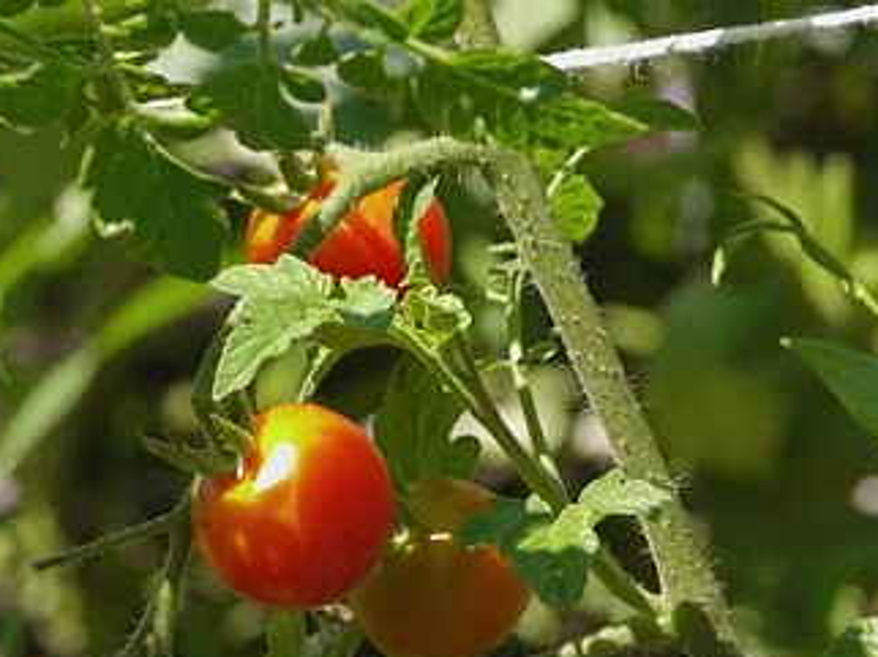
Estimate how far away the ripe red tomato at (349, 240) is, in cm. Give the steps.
Edges: (250, 216), (452, 252)
True span ≈ 3.5 cm
Span in the image = √((452 - 250)² + (252 - 216)²) = 205 px
Focal length ≈ 6210 px
Distance = focal length · true span / span in the image = 6210 · 3.5 / 205 = 106.0 cm
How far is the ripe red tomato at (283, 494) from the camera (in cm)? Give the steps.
Edges: (293, 403), (293, 610)
True span ≈ 3.4 cm
Span in the image = 610 - 403 = 207 px
Distance = focal length · true span / span in the image = 6210 · 3.4 / 207 = 102.0 cm
